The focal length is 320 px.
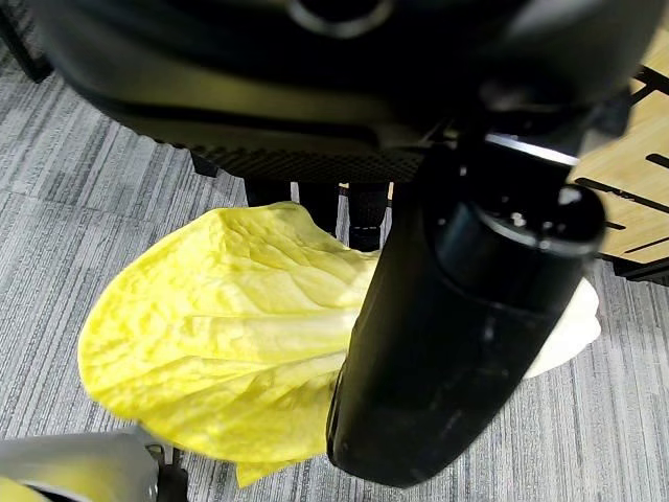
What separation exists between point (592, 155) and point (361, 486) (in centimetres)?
68.8

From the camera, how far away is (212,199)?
0.681m

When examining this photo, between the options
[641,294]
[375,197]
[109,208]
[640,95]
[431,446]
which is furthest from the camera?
[641,294]

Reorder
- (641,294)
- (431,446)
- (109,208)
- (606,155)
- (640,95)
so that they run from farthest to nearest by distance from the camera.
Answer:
(641,294) → (109,208) → (606,155) → (640,95) → (431,446)

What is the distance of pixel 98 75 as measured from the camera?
4.3cm

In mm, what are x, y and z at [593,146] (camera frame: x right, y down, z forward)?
(43, -20, 56)

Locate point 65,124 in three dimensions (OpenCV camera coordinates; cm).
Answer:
(-58.1, -28.3, 65.1)

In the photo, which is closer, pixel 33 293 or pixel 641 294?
pixel 33 293

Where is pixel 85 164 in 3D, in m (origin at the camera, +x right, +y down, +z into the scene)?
(-0.526, -0.196, 0.636)

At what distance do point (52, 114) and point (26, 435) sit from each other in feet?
1.986

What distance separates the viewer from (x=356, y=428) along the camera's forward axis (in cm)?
7.8

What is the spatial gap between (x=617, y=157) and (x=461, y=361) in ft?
2.103

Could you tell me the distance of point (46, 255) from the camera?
0.568 meters

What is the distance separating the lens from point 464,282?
5.0 cm

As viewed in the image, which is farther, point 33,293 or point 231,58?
point 33,293

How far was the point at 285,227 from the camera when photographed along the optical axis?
0.110 meters

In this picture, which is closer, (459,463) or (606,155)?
(606,155)

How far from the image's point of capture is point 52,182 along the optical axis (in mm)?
610

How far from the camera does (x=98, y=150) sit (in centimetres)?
65.3

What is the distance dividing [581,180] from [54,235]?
960 mm

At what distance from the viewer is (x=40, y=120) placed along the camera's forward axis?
64.0 cm

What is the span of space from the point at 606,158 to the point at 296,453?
2.106 feet

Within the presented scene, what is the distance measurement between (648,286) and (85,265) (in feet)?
4.734
